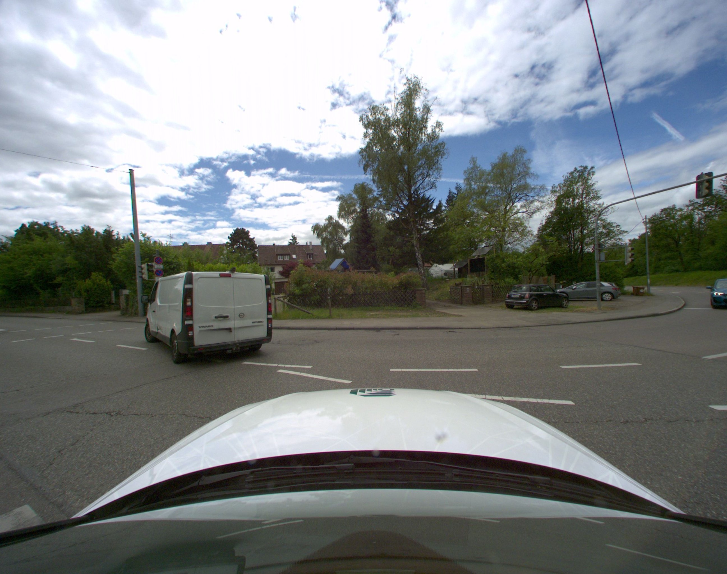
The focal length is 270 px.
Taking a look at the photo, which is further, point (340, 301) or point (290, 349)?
point (340, 301)

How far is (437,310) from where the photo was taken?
15.0m

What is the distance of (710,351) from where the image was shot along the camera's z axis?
5.70 meters

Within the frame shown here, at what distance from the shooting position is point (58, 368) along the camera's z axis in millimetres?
5664

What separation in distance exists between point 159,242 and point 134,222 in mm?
2593

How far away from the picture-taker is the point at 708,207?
60.4m

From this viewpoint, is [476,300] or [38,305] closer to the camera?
[476,300]

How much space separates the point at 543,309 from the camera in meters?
14.4

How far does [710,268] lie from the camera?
56.8 m

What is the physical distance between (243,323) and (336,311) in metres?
8.41

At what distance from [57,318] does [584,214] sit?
47.5m

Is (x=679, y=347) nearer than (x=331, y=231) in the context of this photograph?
Yes

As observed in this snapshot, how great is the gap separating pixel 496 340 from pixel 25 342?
592 inches

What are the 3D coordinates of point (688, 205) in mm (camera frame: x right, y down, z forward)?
(68851, -17117, 58624)

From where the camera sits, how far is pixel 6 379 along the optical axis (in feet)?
16.7

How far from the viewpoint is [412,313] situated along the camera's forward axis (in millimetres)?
13982

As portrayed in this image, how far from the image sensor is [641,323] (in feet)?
32.9

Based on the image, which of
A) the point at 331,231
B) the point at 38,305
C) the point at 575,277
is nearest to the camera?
the point at 38,305

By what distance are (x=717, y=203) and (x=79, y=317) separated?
327 ft

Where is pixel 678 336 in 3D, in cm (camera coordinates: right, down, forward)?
(844, 138, 740)

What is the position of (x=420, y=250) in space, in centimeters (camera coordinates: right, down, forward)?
(433, -289, 2274)

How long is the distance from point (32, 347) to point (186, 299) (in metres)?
7.48

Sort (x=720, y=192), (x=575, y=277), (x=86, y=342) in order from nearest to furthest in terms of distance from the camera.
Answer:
(x=86, y=342) < (x=575, y=277) < (x=720, y=192)
